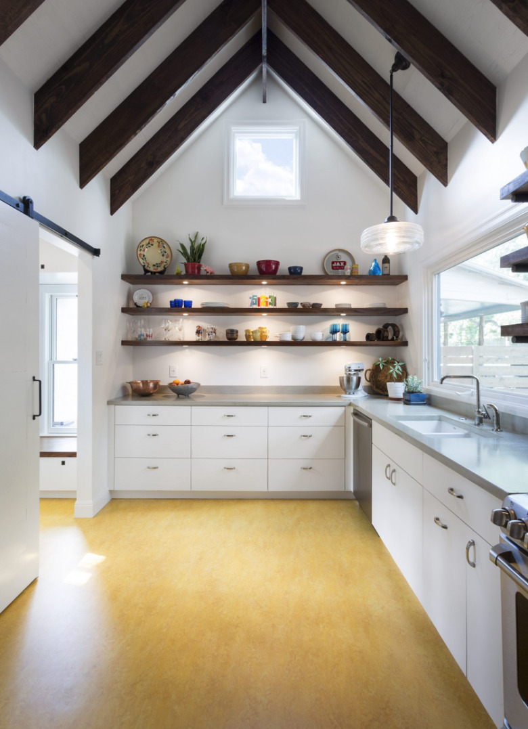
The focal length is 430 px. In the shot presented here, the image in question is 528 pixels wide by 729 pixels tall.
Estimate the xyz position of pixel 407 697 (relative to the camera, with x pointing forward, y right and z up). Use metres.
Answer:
(1.56, 0.52, -1.22)

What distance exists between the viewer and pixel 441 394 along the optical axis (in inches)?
123

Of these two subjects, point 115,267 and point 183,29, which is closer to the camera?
point 183,29

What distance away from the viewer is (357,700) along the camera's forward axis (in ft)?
5.07

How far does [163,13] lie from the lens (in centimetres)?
250

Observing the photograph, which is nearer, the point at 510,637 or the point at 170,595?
the point at 510,637

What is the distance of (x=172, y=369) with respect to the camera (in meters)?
4.22

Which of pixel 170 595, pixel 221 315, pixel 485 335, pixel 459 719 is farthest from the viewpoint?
pixel 221 315

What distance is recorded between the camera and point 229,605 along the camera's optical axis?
2137 millimetres

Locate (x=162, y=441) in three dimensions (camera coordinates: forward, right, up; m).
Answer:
(3.60, -0.86, -0.65)

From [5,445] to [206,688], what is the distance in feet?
4.63

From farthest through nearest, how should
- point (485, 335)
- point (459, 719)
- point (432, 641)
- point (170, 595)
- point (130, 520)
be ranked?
point (130, 520) > point (485, 335) > point (170, 595) > point (432, 641) > point (459, 719)

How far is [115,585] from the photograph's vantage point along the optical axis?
7.61 ft

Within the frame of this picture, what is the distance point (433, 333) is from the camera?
3430 millimetres

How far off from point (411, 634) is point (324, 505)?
64.1 inches

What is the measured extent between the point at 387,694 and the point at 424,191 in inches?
131

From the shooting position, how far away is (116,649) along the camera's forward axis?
1.81m

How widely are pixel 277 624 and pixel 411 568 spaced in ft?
2.28

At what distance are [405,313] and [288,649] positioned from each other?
297cm

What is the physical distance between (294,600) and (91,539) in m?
1.52

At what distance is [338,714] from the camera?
1481mm

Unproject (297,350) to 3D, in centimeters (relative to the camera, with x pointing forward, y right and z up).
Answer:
(420, 33, 13)

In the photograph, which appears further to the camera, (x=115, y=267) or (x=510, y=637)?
(x=115, y=267)
